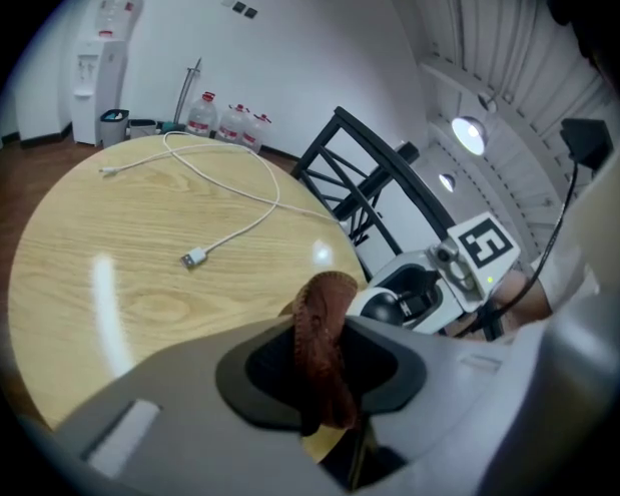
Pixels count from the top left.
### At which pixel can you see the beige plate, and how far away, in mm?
Not in frame.

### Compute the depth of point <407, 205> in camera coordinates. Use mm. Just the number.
3243

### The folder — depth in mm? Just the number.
Not in the image.

